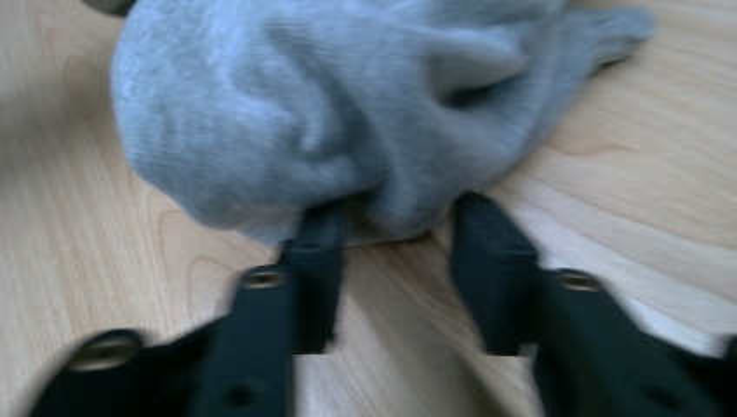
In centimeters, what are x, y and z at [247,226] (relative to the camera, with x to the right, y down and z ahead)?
(-3.2, 0.5, 10.1)

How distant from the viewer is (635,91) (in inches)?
5.20

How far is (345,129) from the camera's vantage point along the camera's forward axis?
3.28 inches

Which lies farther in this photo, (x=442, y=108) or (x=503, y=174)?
(x=503, y=174)

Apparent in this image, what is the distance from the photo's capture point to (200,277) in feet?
0.430

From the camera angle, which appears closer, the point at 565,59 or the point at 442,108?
the point at 442,108

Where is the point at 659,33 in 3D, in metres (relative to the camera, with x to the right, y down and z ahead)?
(0.111, -0.066, 0.143)

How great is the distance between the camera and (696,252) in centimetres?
10.1

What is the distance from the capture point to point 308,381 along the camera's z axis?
106 millimetres

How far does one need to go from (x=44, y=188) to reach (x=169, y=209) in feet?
0.249

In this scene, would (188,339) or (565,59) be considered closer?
(188,339)

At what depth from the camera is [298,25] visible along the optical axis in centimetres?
7.9

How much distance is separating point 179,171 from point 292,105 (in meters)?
0.030

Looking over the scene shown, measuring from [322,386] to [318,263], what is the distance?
4.8 cm

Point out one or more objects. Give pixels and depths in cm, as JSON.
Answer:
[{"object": "garment", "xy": [348, 112], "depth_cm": 8.2}]

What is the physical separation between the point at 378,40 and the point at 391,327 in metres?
0.075

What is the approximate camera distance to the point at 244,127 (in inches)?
3.21

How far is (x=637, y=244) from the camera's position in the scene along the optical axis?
0.346 ft
